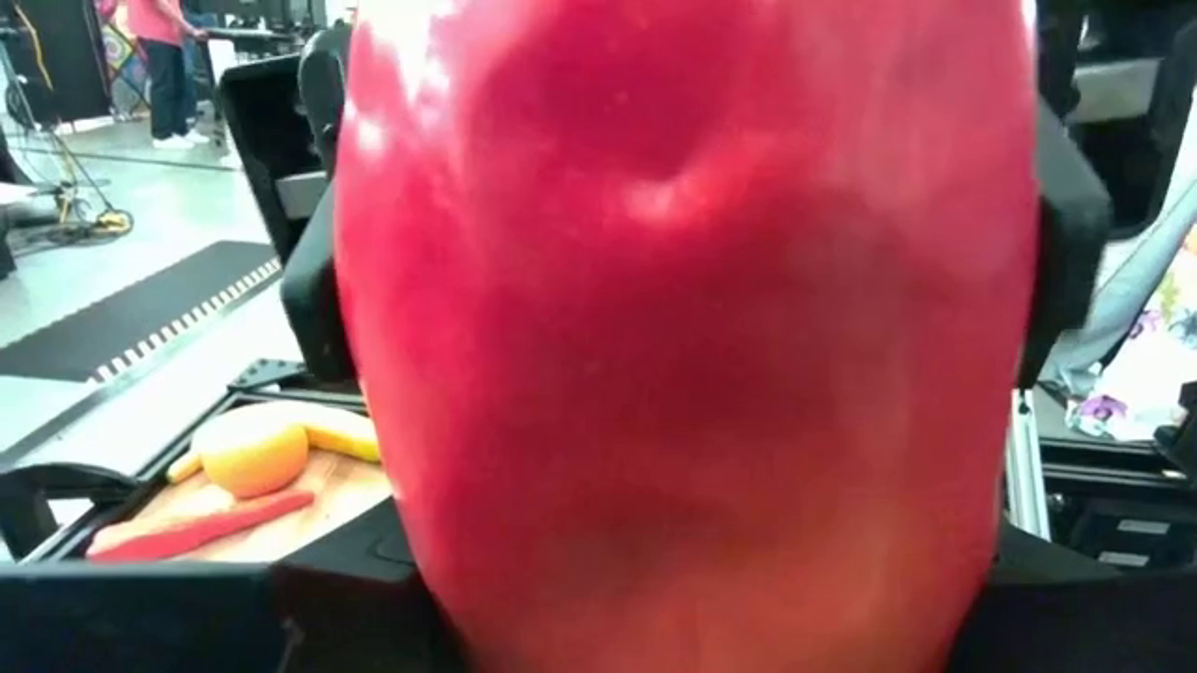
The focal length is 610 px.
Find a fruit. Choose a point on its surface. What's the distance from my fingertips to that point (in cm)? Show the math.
Where the fingertips would meet: at (658, 447), depth ≈ 11.0 cm
Fruit: at (694, 337), depth ≈ 4.7 cm
Forward = object depth - fingertip depth = 4.7 - 11.0 = -6.3 cm
Right of the fingertips ≈ -0.3 cm
Down from the fingertips ≈ -1.9 cm
Distance = sqrt(forward^2 + right^2 + down^2) = sqrt((-6.3)^2 + (-0.3)^2 + (-1.9)^2) = 6.6 cm
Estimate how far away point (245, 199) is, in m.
3.808
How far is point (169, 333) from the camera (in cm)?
232.7
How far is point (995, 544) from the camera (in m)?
0.061
